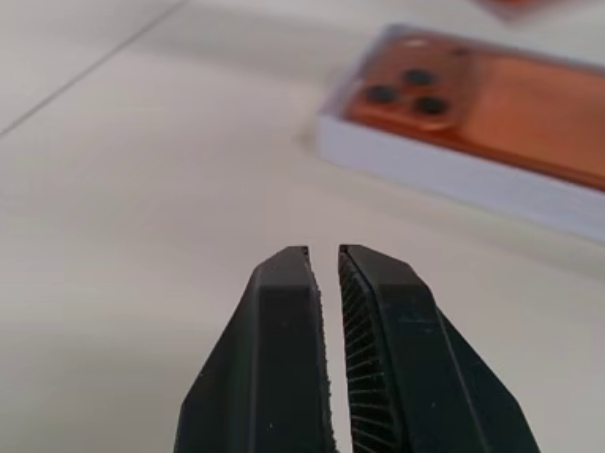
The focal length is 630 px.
(1) Find the depth of the shallow white box near (x=503, y=187). Use millimetres. No need to be exact.
Solution: 230
(2) I wonder if pixel (x=351, y=368) is further away from the camera than pixel (x=316, y=155). Return a boolean.
Solution: False
(3) Tell me how far into the scene pixel (x=523, y=174) sits, measured from the camera. Use millimetres. No need to be exact.
Solution: 223
